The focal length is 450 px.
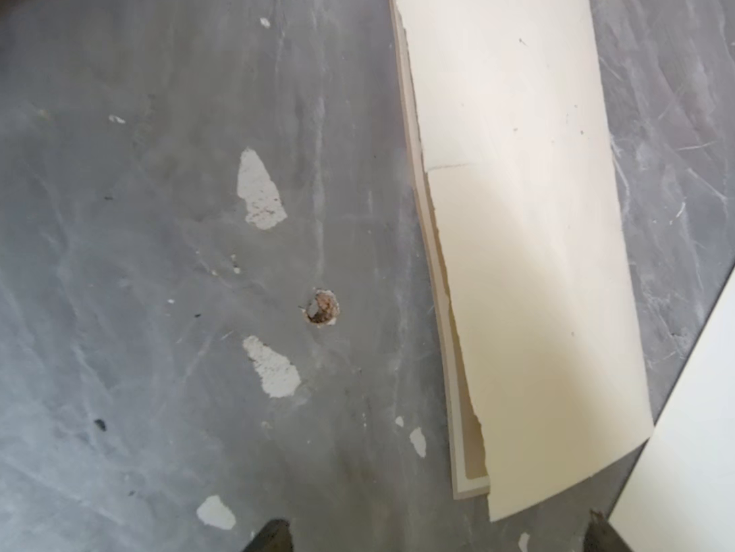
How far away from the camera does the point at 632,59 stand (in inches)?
7.67

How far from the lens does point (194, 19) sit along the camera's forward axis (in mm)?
140

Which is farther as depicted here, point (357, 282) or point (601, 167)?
point (601, 167)

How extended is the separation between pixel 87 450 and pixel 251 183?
3.01 inches

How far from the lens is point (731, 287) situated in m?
0.20

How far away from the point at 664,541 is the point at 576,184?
5.62 inches

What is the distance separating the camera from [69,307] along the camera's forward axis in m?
0.12

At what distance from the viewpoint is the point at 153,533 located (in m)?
0.12

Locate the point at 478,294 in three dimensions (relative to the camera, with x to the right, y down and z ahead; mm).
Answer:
(40, 6, 156)

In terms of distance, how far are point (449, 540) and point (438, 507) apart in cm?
1.1

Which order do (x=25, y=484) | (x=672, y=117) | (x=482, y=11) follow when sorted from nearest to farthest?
1. (x=25, y=484)
2. (x=482, y=11)
3. (x=672, y=117)

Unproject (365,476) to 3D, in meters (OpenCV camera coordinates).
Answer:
(0.000, 0.057, 0.139)

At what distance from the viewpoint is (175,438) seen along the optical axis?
0.13 metres

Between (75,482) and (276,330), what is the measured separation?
0.06 metres

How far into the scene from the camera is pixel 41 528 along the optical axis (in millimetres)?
117

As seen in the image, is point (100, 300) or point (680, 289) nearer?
point (100, 300)

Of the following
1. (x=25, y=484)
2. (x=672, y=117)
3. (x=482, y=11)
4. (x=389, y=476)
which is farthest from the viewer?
(x=672, y=117)

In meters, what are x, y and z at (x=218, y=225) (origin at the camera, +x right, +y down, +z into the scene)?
(-0.041, -0.013, 0.136)

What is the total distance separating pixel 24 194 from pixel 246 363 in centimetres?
6.5

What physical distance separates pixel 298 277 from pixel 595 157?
0.13 metres

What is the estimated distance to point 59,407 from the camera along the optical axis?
0.397 ft

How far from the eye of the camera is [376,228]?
0.491ft

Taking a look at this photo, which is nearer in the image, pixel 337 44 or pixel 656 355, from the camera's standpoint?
pixel 337 44
